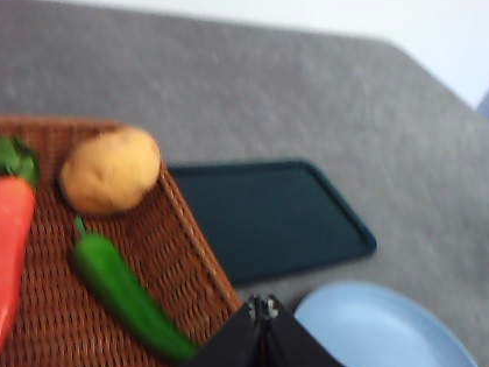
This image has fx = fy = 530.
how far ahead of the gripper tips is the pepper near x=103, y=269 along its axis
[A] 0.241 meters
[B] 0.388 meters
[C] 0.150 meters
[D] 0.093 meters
[A]
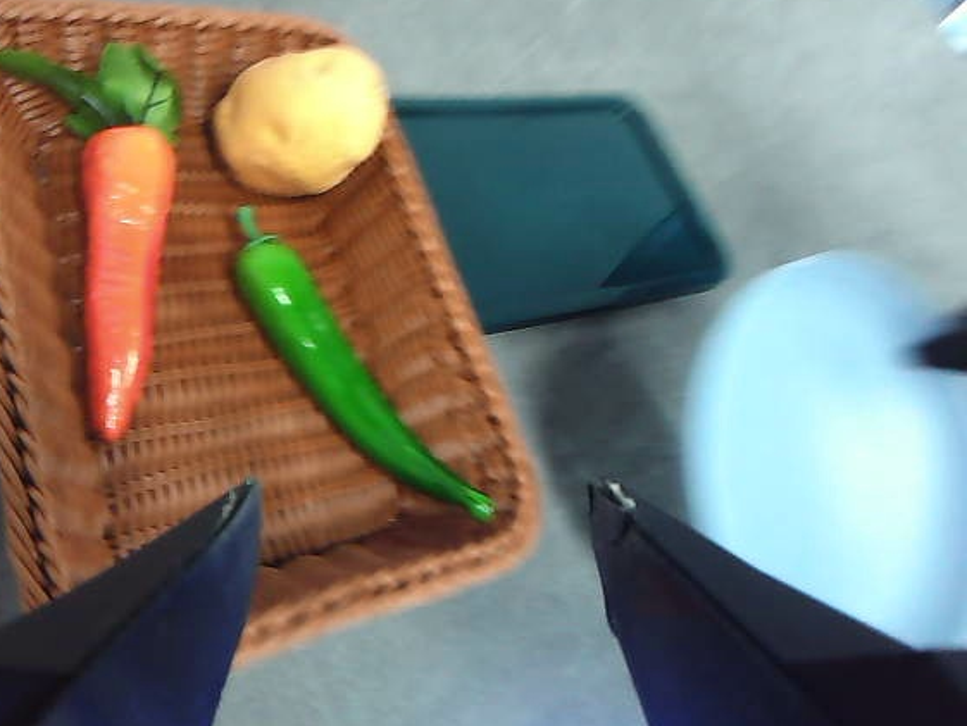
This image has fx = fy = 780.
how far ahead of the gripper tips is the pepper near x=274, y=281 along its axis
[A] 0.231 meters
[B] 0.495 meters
[A]
